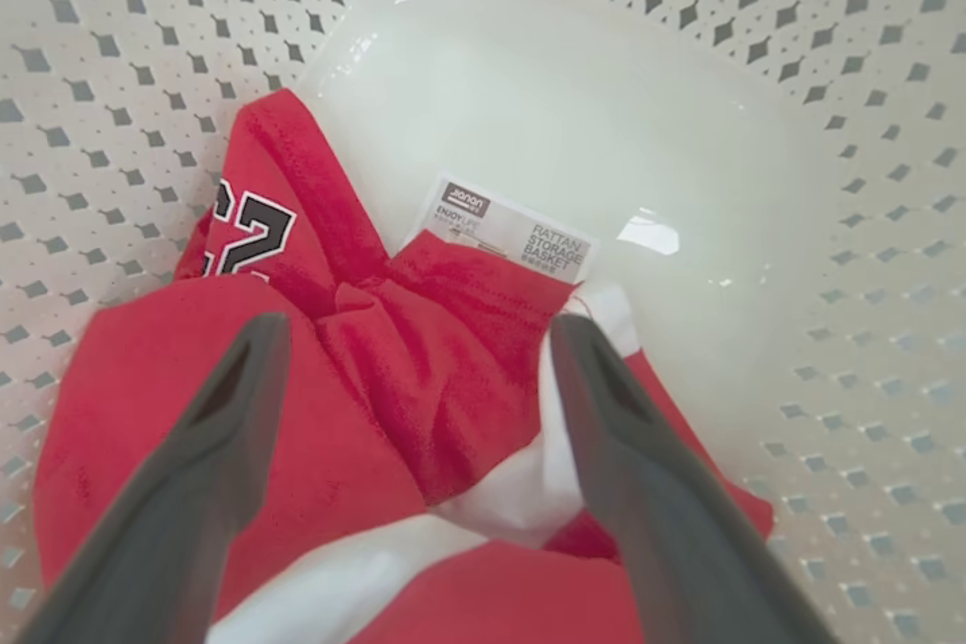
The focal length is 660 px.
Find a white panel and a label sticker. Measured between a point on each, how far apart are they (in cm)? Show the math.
White panel: at (328, 597), depth ≈ 15.9 cm
Label sticker: at (509, 233), depth ≈ 23.3 cm
Offset across the image ≈ 10.4 cm
Depth offset = 23.3 − 15.9 = 7.4 cm
Distance = √(offset across the image² + depth offset²) = √(10.4² + 7.4²) = 12.8 cm
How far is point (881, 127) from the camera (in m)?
0.158
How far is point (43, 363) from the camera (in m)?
0.192
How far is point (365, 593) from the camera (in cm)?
16.3
